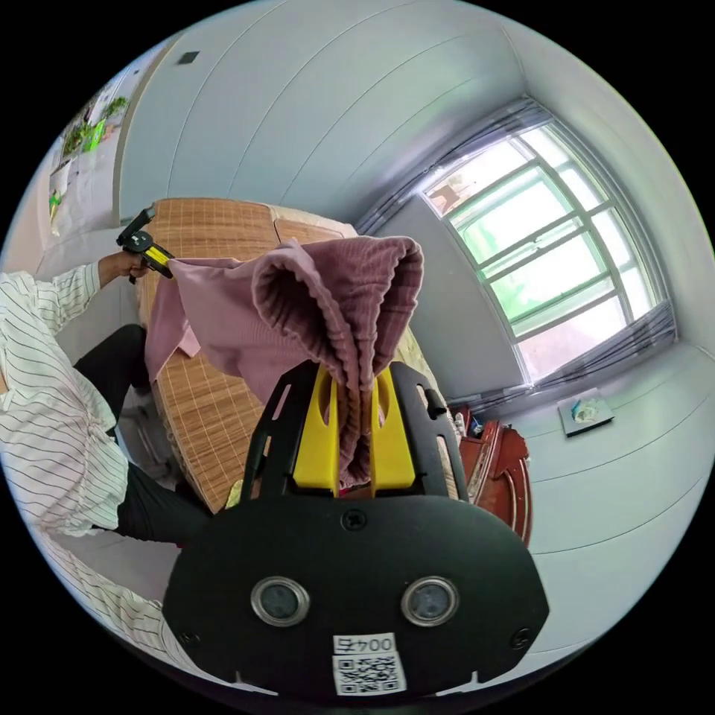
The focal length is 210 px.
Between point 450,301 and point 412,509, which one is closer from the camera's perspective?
point 412,509

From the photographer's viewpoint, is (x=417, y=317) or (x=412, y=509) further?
(x=417, y=317)

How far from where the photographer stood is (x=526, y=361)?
2305 millimetres

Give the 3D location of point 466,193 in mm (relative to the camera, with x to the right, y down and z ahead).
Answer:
(1443, -2314, 2036)

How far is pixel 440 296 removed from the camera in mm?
2549

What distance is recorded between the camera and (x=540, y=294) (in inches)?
78.98

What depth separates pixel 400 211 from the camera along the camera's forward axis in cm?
246.6

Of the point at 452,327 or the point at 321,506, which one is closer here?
the point at 321,506

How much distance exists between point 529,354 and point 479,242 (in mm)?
1642

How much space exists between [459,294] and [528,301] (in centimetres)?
95.6

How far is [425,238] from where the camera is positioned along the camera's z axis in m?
2.426

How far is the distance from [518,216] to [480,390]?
8.021ft

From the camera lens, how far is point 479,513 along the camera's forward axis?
0.045 metres

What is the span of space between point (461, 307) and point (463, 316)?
119 mm

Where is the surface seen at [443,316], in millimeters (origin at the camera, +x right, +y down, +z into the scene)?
(1109, -634, 2606)

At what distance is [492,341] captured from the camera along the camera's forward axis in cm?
237.3

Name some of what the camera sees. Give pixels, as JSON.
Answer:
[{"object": "pants", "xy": [337, 298]}]

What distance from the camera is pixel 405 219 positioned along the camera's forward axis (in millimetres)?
2473
